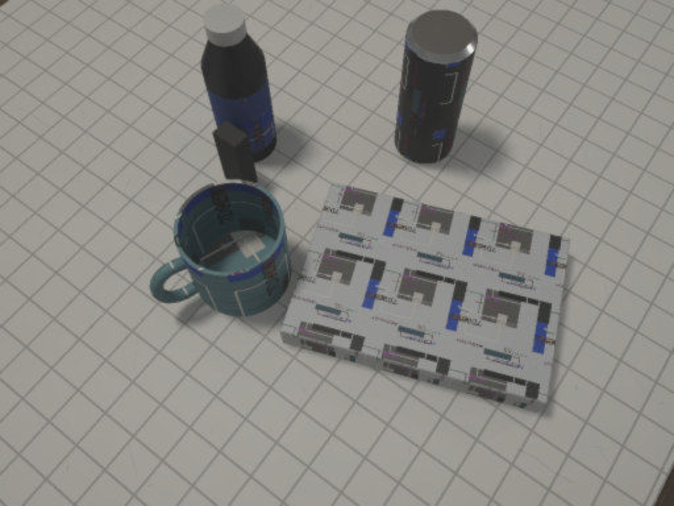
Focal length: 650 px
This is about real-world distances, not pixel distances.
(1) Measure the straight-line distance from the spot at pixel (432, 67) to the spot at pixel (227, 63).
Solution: Approximately 15 cm
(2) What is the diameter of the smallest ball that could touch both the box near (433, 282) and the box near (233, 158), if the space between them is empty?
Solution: Approximately 7 cm
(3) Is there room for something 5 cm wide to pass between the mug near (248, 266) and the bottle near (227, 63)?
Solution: Yes
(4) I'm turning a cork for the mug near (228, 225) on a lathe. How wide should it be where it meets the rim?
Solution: Approximately 7 cm
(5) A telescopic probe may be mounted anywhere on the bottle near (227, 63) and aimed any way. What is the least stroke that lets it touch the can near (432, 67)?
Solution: Approximately 11 cm
